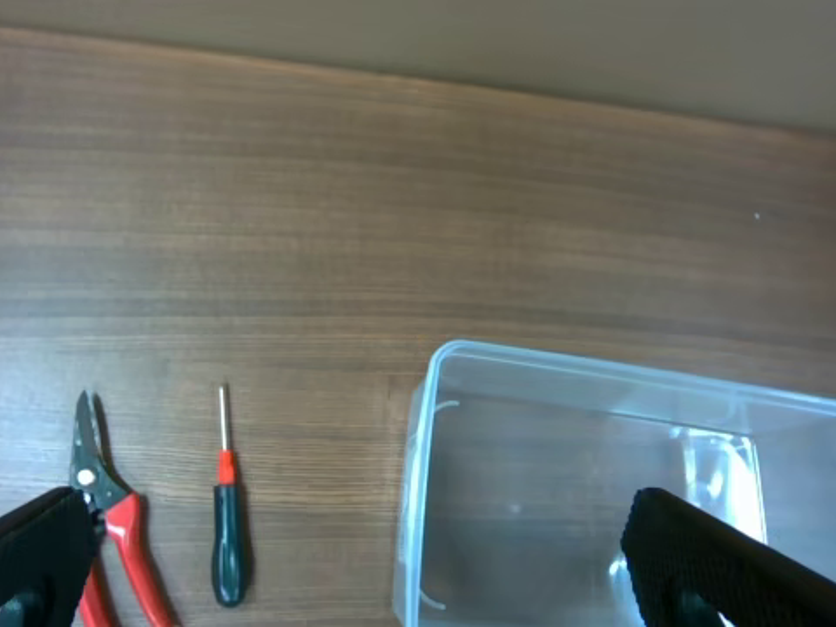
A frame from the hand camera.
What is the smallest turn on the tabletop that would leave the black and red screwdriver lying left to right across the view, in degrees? 84
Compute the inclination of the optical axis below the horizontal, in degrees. 68
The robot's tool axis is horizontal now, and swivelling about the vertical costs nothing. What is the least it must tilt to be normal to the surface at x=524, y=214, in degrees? 90
